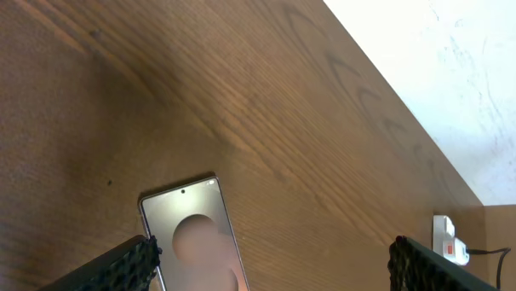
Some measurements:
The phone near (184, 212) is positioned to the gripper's left.
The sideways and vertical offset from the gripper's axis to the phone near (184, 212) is 82 millimeters left and 87 millimeters down.
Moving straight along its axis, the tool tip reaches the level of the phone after 133 millimeters.
